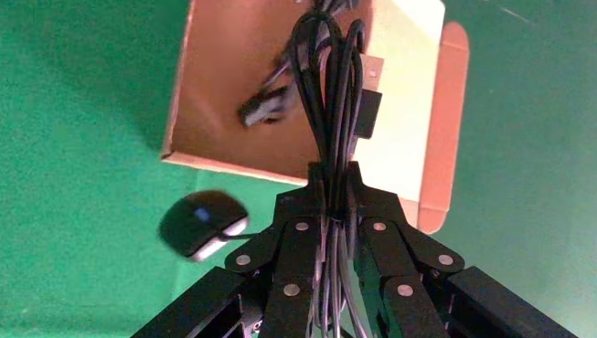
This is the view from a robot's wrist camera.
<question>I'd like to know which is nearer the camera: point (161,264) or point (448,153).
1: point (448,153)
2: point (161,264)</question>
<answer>2</answer>
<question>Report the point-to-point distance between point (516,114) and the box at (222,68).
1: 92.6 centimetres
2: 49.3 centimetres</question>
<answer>2</answer>
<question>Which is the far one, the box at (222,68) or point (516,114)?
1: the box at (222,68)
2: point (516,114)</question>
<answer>2</answer>
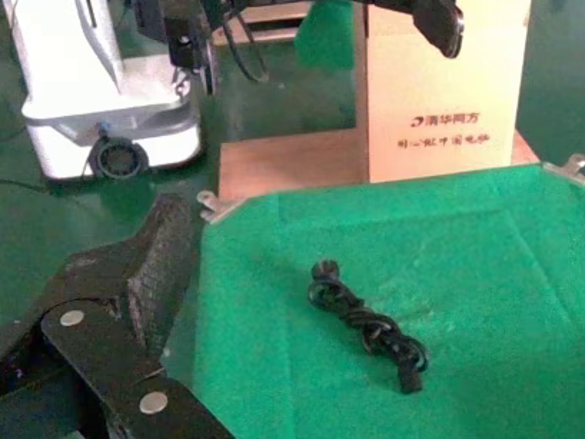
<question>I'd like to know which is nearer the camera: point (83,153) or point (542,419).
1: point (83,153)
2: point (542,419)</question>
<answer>2</answer>
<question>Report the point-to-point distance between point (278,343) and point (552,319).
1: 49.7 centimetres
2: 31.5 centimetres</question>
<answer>2</answer>
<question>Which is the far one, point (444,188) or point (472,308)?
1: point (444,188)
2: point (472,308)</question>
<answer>1</answer>
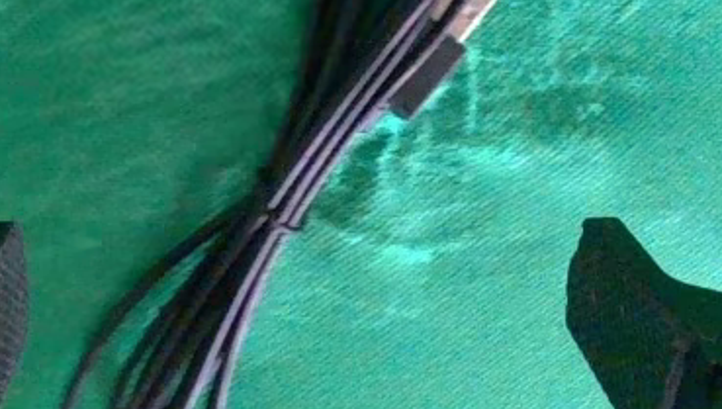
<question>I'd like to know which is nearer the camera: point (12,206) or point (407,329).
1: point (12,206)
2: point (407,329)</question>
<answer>1</answer>
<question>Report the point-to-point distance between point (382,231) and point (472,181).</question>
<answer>2.4 centimetres</answer>
